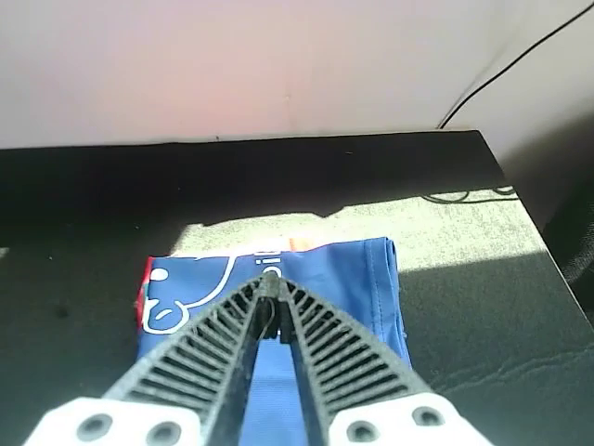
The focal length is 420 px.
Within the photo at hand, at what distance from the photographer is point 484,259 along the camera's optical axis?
45.1 centimetres

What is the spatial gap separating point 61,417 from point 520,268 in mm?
474

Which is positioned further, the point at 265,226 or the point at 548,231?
the point at 548,231

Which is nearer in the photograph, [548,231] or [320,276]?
[320,276]

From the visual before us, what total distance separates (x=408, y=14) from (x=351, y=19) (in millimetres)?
54

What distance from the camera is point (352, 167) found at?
0.493 metres

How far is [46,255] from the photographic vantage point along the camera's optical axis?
0.383m

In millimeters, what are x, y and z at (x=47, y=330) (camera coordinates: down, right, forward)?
(94, -202, 349)

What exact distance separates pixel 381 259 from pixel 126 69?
28.7 centimetres

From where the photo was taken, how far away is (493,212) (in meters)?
0.489

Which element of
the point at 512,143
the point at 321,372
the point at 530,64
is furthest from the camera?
the point at 512,143

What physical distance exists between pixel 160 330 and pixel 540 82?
1.637ft

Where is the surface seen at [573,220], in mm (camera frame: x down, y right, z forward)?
(6, 374, 564)

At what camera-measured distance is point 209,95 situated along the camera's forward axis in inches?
16.79

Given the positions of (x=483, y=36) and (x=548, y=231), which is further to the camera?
(x=548, y=231)

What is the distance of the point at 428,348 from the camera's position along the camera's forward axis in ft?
1.276

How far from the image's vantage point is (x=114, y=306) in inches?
14.48

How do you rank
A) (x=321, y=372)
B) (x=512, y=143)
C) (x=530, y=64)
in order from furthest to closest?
1. (x=512, y=143)
2. (x=530, y=64)
3. (x=321, y=372)

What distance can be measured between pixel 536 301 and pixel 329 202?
0.235 metres

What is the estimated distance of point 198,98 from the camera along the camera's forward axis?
0.426 metres

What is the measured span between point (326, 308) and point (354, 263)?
0.905 ft

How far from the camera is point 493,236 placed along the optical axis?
0.470 m

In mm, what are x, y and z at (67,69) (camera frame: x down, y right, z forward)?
(-129, -197, 371)
